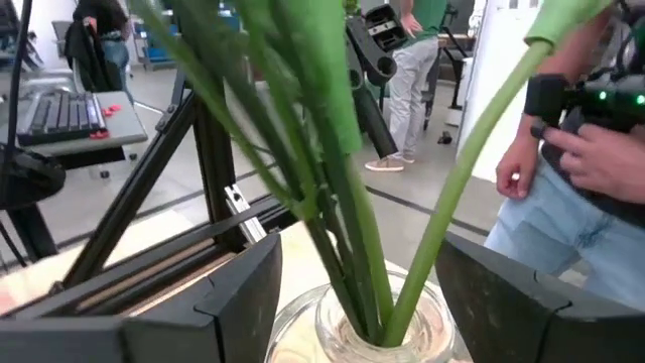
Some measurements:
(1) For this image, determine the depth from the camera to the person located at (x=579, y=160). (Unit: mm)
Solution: 414 millimetres.
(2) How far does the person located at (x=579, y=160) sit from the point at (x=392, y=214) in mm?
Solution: 1683 millimetres
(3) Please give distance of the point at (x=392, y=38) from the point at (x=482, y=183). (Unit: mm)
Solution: Somewhere around 2211 millimetres.
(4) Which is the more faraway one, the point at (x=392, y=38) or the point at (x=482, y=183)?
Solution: I'd go with the point at (x=482, y=183).
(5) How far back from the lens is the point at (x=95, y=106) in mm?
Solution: 927 millimetres or so.
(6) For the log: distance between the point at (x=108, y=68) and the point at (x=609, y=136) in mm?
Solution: Approximately 3010 millimetres.
